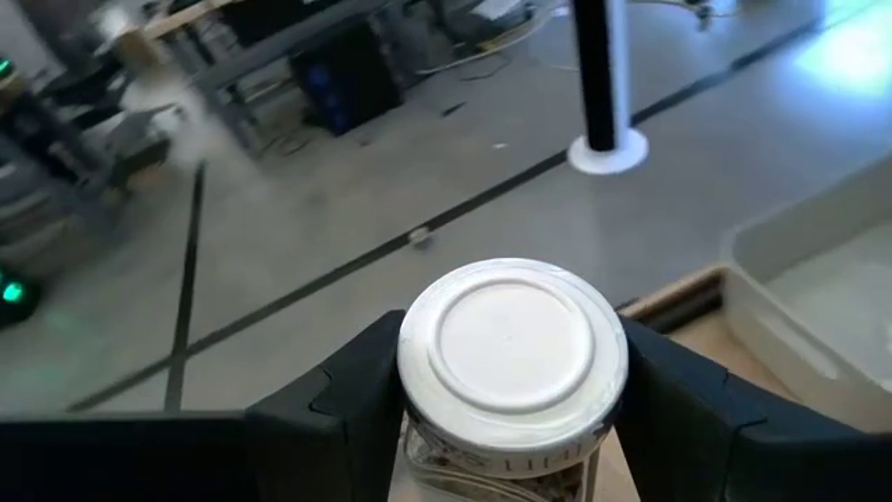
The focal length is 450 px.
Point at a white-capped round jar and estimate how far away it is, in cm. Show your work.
Position in the image: (512, 357)
Opposite edges: (399, 368), (626, 368)
Span in pixels = 626 - 399 = 227 px
Actual span ≈ 4.3 cm
Distance from the camera = focal length * actual span / span in pixels = 450 * 4.3 / 227 = 8.5 cm
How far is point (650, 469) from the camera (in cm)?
8.0
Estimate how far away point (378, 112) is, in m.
2.639
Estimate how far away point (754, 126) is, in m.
1.668
